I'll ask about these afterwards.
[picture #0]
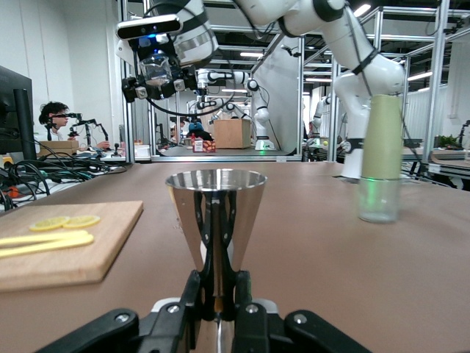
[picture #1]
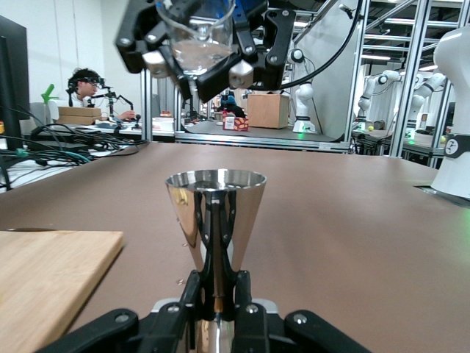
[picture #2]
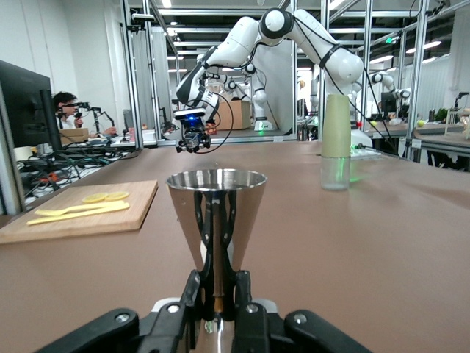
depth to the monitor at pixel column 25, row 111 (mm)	1145
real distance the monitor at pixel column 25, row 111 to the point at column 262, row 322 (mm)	1393
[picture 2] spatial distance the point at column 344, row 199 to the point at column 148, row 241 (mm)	427
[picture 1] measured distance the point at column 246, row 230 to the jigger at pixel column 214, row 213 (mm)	19
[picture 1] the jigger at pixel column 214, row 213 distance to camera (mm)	114
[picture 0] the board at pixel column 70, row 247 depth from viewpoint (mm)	367
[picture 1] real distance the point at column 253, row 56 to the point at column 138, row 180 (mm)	491
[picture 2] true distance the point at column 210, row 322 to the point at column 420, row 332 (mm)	222
